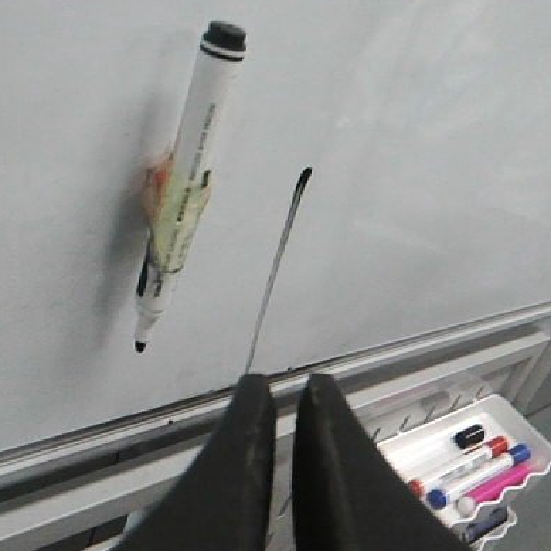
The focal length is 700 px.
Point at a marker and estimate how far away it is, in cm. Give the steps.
Position in the image: (177, 193)
Endpoints: (136, 305), (238, 27)
Span in the image = sqrt((238 - 136)^2 + (305 - 27)^2) = 296 px
True span: about 11.4 cm
Distance from the camera = focal length * true span / span in the image = 700 * 11.4 / 296 = 27.0 cm
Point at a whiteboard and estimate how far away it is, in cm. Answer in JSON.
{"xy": [476, 77], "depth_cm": 36.7}
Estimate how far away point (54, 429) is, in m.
0.313
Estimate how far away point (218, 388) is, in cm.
37.7
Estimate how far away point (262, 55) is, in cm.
27.1
